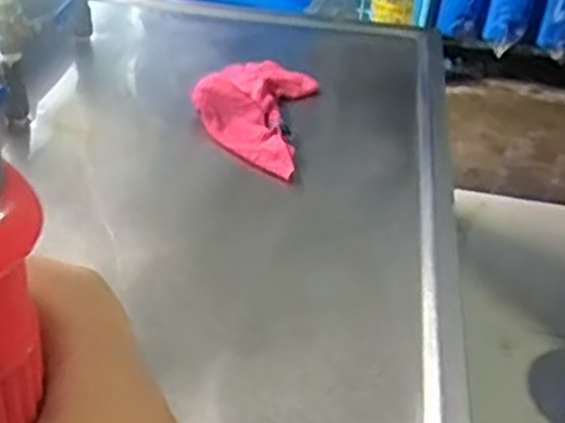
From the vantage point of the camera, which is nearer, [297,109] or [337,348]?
[337,348]

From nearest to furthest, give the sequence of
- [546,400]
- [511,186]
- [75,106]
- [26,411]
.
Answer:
[26,411]
[75,106]
[546,400]
[511,186]

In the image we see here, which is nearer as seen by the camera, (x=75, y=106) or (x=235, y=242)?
(x=235, y=242)

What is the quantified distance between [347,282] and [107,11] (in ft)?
2.60

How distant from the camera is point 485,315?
1.93 metres

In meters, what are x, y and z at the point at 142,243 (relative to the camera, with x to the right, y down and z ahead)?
(-0.142, 0.033, 0.799)

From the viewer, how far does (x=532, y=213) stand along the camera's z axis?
2.34 metres

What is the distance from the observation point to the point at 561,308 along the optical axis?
2.16 metres

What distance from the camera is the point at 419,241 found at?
2.763 ft

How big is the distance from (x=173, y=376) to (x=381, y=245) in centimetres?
29.3

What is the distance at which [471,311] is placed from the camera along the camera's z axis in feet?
6.26

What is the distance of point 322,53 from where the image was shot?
1278 millimetres

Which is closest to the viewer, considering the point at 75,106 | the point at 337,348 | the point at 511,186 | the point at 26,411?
the point at 26,411

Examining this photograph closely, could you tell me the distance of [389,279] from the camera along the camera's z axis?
802 mm

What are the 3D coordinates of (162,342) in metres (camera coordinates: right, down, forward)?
(-0.103, 0.113, 0.683)

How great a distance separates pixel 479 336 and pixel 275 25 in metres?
0.94

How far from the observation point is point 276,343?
72.0cm

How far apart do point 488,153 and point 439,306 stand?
2.10 metres

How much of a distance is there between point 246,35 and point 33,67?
326 millimetres

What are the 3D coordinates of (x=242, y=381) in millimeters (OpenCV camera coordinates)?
(-34, 145, 675)

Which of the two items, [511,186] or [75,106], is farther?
[511,186]

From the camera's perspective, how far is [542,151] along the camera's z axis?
2.77m

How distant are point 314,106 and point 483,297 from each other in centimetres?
110.0
